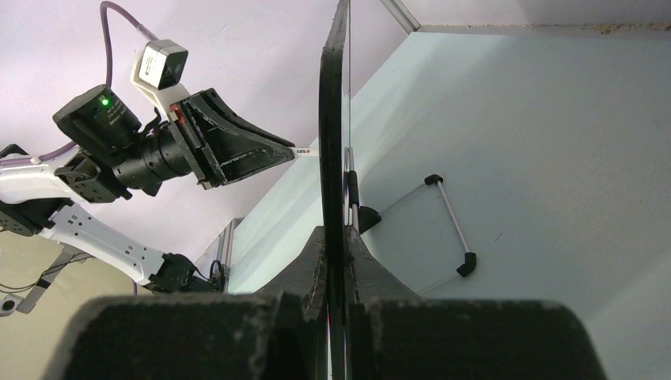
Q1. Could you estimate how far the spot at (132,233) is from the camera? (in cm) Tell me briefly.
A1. Somewhere near 99.3 cm.

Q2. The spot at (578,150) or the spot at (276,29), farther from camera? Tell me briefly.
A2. The spot at (276,29).

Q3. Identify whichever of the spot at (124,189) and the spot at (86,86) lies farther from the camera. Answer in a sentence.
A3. The spot at (86,86) lies farther out.

